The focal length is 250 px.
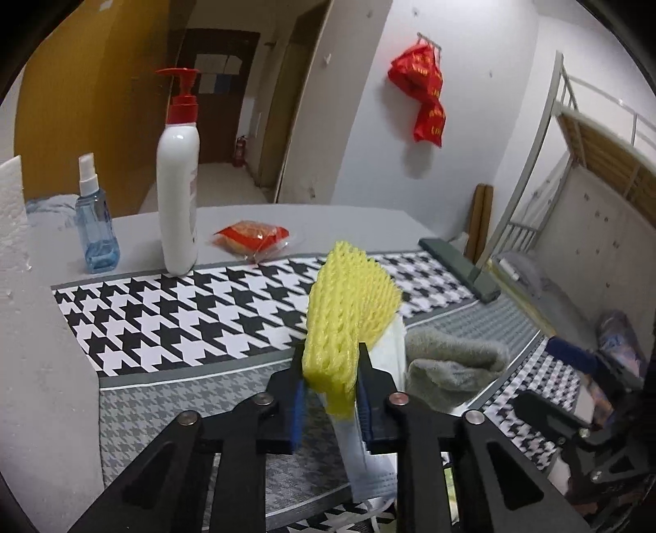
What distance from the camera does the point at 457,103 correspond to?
1.17 metres

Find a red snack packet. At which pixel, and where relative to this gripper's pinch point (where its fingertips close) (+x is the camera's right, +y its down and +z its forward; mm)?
(252,240), offset (-86, -85, 141)

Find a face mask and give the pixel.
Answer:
[367,459]

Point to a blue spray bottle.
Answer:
[96,230]

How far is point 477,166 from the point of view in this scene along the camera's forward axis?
64.57 inches

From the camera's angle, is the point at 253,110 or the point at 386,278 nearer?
the point at 386,278

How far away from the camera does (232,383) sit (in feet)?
0.53

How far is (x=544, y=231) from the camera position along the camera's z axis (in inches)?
60.33

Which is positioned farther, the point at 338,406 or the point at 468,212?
the point at 468,212

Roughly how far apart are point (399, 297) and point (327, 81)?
1652 millimetres

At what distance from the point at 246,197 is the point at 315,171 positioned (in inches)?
44.42

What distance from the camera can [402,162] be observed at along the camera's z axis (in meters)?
1.35

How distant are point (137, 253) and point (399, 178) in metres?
1.49

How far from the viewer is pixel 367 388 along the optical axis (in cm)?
8.7

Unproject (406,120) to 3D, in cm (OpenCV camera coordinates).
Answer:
(43.1, -92.7, 115.3)

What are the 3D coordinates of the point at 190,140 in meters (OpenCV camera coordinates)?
(-0.117, -0.121, 0.163)

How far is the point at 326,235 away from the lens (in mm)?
367

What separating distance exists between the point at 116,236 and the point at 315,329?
326 mm

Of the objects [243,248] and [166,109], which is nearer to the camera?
[243,248]

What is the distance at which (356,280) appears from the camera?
14.2 cm

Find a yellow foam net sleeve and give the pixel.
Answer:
(349,312)

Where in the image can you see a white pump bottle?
(178, 197)
